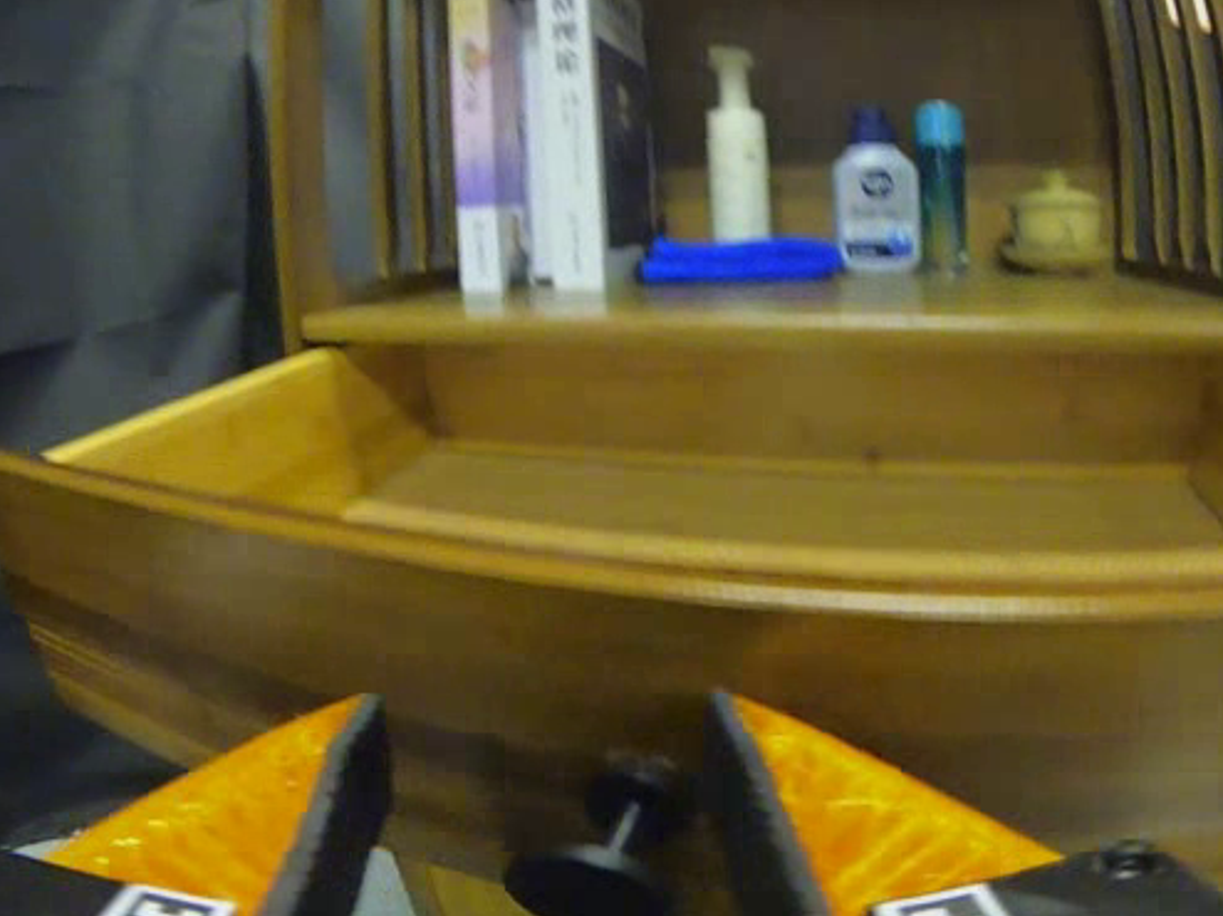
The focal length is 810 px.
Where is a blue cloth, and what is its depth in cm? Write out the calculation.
Pixel: (741, 261)
Endpoints: (637, 263), (840, 259)
Apparent size = √((840 - 637)² + (263 - 259)²) = 203 px
Actual size ≈ 13.9 cm
Depth = focal length × actual size / apparent size = 810 × 13.9 / 203 = 55.5 cm
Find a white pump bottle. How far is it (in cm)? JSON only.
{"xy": [741, 149], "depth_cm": 57.5}
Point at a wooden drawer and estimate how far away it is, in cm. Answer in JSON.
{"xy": [790, 630], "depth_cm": 13.5}
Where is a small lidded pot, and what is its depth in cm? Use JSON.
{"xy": [1055, 221], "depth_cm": 51.0}
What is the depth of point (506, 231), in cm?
54.3
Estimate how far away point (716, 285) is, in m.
0.507
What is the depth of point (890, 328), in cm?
34.6
